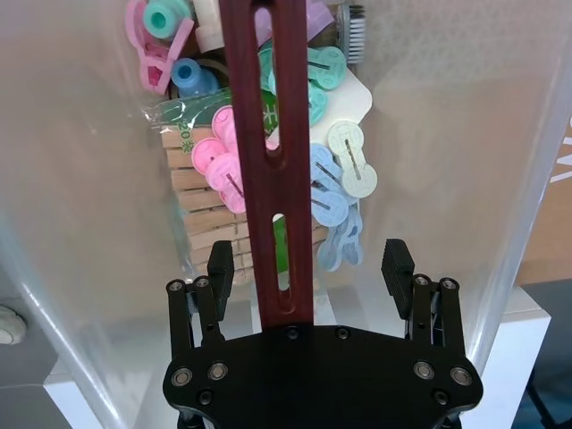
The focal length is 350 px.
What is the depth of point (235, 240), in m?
0.26
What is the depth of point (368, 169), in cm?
24.2
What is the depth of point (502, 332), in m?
0.35
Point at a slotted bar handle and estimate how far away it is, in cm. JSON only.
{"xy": [274, 176], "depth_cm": 10.7}
